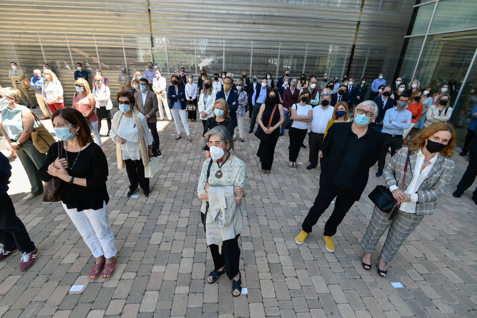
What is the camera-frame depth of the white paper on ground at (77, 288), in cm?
277.1
